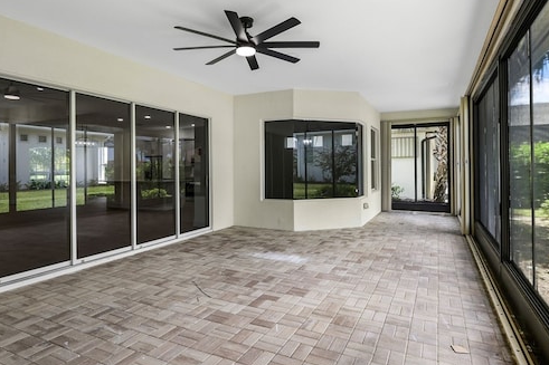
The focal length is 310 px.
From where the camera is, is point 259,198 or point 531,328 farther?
point 259,198

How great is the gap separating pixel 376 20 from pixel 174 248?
4.29 metres

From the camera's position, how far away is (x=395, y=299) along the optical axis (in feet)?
10.2

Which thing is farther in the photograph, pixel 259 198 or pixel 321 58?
pixel 259 198

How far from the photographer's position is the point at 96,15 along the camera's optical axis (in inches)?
126

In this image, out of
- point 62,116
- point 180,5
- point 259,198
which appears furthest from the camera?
point 259,198

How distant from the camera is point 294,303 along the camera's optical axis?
120 inches

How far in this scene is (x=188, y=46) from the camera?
4033 millimetres

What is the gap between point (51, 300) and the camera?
3143 mm

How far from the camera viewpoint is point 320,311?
2.87 m

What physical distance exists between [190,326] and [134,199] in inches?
110

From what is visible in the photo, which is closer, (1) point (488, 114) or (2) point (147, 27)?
(2) point (147, 27)

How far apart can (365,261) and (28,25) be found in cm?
494

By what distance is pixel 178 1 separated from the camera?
293 cm

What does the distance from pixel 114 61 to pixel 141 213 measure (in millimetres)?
2284

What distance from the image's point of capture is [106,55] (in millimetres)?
4236

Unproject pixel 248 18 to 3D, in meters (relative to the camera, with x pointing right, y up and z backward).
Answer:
(-0.26, 1.68, -3.14)

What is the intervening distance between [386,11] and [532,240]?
8.02 ft

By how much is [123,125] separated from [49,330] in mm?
2968

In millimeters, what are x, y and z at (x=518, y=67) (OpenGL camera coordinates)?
(2261, 1073, -2867)

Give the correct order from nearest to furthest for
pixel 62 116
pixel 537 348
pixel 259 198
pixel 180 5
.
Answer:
pixel 537 348 < pixel 180 5 < pixel 62 116 < pixel 259 198

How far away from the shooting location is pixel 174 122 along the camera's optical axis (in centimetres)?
549

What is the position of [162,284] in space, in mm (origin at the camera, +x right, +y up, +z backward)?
(-1245, -1125, -3564)
